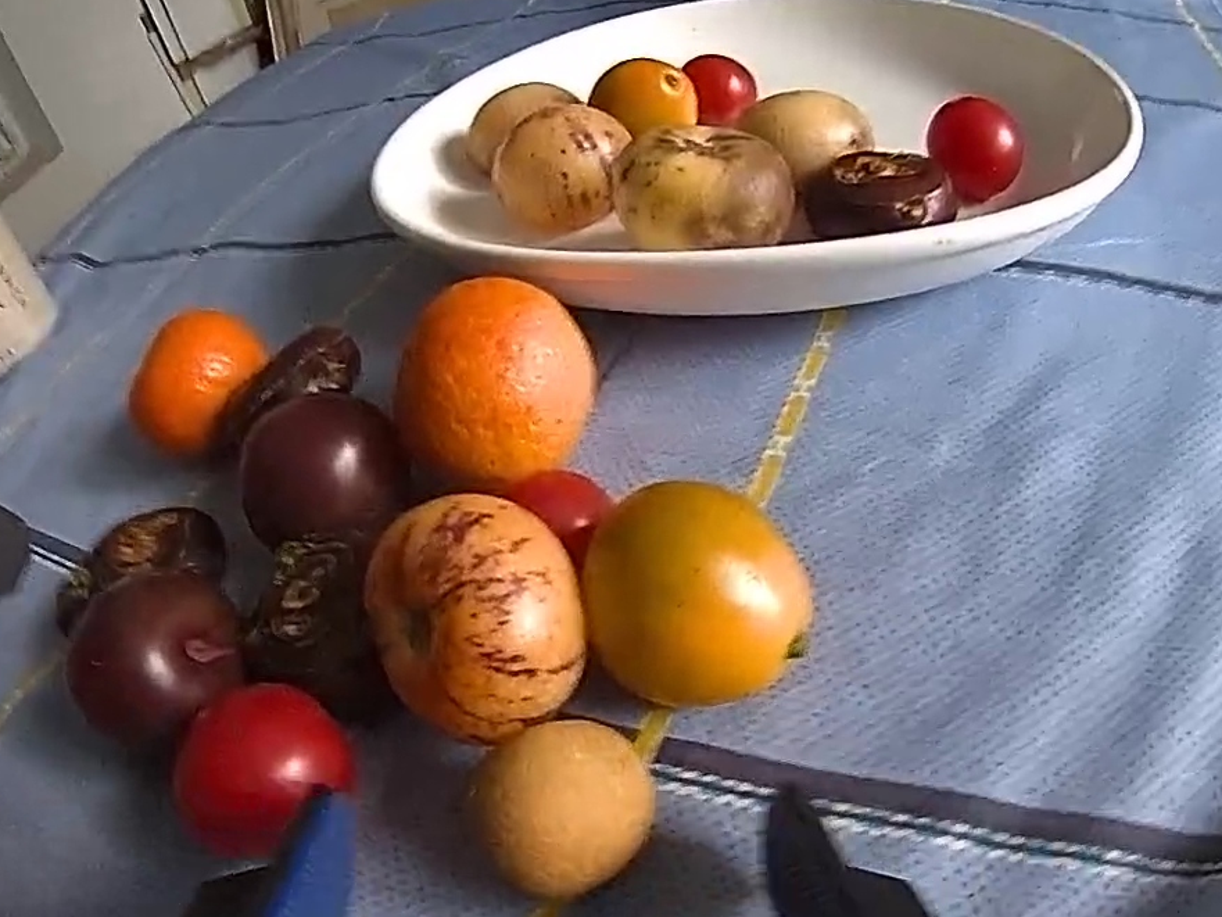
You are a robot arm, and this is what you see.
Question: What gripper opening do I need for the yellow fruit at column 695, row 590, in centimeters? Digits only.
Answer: 3.6

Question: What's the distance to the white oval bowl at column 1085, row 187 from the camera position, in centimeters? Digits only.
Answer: 16.1

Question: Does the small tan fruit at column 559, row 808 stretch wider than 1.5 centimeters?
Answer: yes

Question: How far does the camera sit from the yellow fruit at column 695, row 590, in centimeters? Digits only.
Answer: 12.9

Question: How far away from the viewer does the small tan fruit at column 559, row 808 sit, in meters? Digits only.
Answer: 0.123

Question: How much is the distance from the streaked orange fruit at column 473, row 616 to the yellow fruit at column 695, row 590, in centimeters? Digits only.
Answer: 3.4

